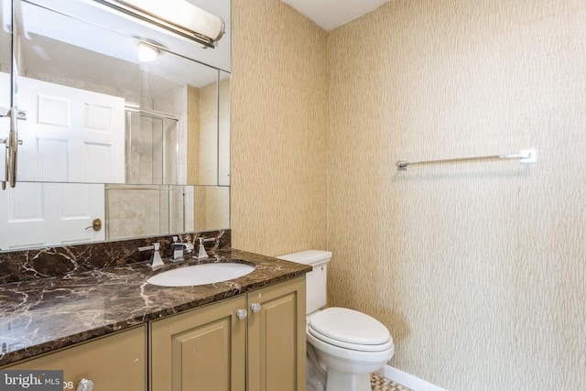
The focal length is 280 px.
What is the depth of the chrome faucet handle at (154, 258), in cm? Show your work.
Opposite edges: (147, 245), (154, 269)
Physical size ≈ 10.4 cm
Apparent size = sqrt((154 - 147)^2 + (269 - 245)^2) = 25 px
Distance = focal length * physical size / apparent size = 280 * 10.4 / 25 = 116.5 cm
